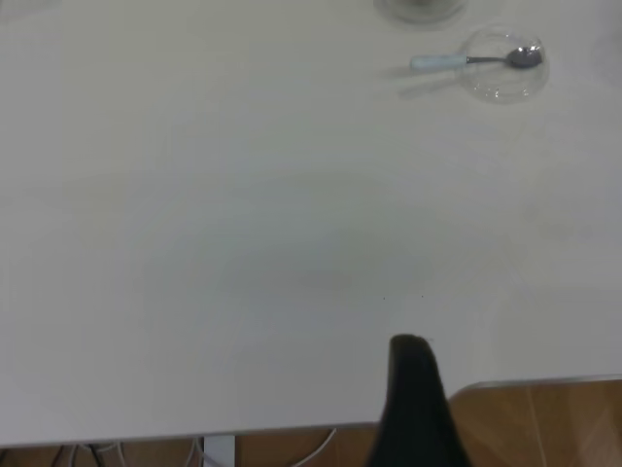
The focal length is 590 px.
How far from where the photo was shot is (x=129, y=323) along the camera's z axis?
486mm

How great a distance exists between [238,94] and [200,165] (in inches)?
3.37

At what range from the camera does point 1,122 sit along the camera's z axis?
57.4cm

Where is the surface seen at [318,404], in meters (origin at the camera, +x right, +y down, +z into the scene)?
(0.000, 0.125, 0.454)

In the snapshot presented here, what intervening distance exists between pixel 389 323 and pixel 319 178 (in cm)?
14.8

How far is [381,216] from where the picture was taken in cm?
52.0

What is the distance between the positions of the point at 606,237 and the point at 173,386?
1.230 ft

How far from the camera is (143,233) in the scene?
51.9 centimetres

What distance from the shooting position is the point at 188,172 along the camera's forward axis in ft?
1.79

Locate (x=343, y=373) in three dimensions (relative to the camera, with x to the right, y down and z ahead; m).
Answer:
(0.020, 0.103, 0.463)

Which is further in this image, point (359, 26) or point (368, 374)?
point (359, 26)

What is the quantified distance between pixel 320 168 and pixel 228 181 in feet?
0.28

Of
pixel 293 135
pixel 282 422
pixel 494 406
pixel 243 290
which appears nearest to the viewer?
pixel 282 422

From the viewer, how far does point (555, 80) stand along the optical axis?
1.887 feet

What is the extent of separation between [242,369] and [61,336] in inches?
5.90

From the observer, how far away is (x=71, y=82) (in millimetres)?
591

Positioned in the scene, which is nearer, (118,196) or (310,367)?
(310,367)

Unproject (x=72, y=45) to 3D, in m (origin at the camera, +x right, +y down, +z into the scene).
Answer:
(-0.249, -0.199, 0.612)

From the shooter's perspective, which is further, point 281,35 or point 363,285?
point 281,35

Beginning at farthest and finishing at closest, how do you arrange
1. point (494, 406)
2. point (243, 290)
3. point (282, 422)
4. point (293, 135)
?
point (494, 406) → point (293, 135) → point (243, 290) → point (282, 422)

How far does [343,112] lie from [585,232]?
0.787ft

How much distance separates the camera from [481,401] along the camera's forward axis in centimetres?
125.0

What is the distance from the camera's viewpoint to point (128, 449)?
1207 mm
